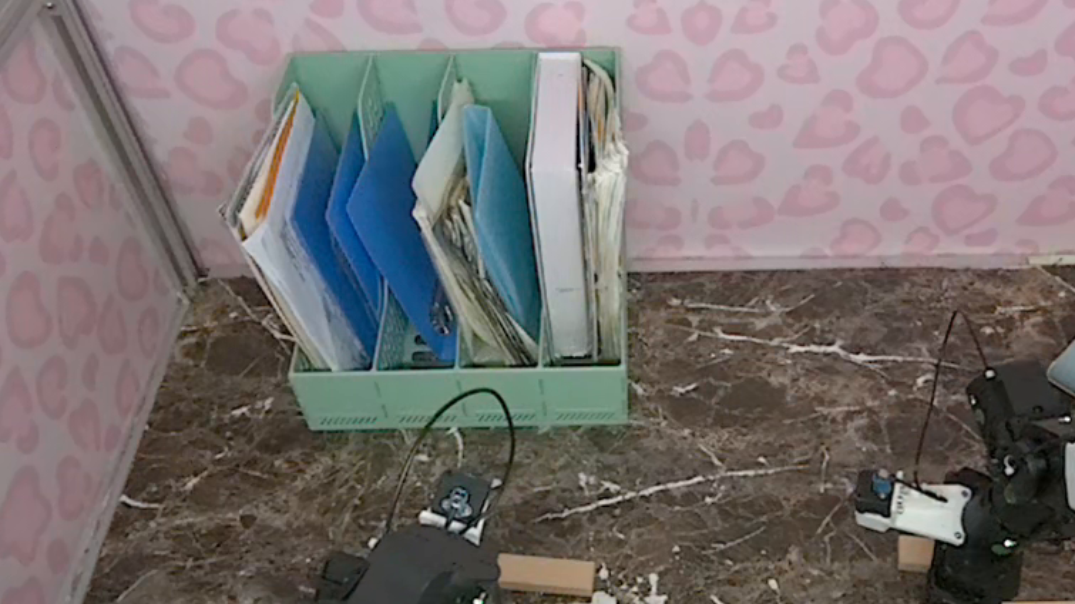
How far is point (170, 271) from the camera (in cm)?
123.8
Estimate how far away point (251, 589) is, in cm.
98.4
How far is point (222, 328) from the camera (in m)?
1.194
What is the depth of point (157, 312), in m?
1.232
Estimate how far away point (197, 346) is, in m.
1.177
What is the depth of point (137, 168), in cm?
112.6
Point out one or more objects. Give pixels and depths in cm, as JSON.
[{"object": "white folder in organizer", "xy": [558, 194], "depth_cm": 96.1}, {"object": "green file organizer", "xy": [425, 238], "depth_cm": 97.2}, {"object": "blue folders in organizer", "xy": [368, 235], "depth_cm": 100.8}]
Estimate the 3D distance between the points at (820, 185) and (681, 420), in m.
0.319
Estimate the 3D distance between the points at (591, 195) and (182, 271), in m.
0.570
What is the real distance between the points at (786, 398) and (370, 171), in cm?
47.5
